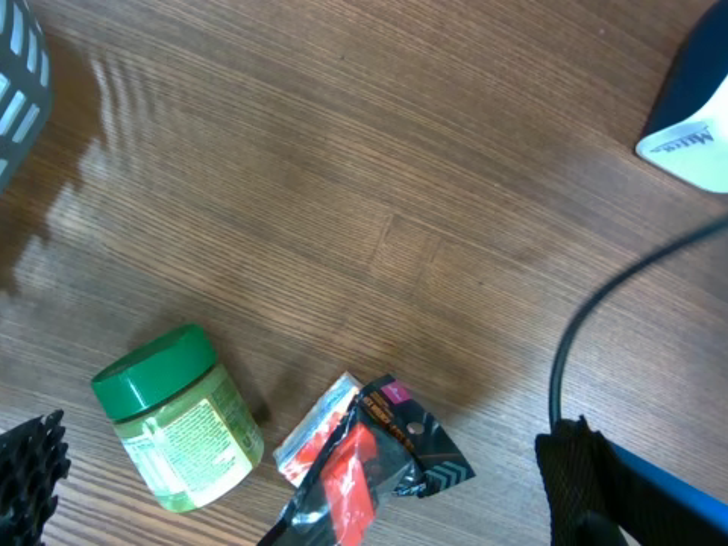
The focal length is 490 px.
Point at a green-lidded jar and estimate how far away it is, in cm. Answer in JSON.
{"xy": [167, 393], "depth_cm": 24.4}
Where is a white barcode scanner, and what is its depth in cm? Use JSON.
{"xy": [713, 141], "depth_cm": 30.3}
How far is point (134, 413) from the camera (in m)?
0.244
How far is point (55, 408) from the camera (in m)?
0.296
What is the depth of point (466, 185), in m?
0.331
